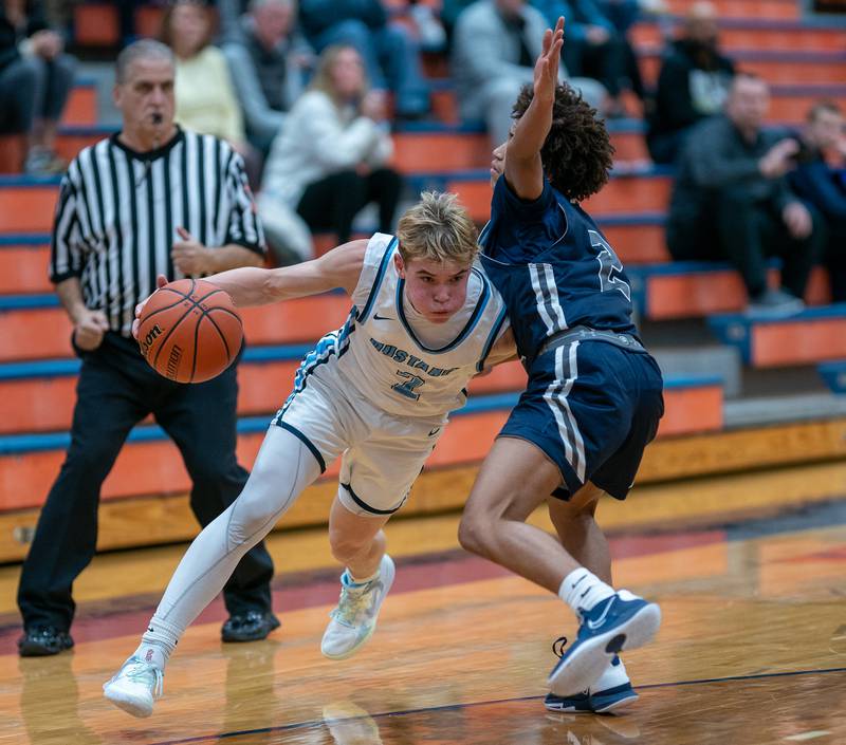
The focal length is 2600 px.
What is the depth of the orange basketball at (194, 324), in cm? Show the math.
Endpoints: (133, 331), (243, 331)
Actual span ≈ 29.8 cm
Span in pixels = 243 − 133 = 110 px
Depth = focal length × actual span ÷ span in pixels = 2600 × 29.8 ÷ 110 = 704.4 cm
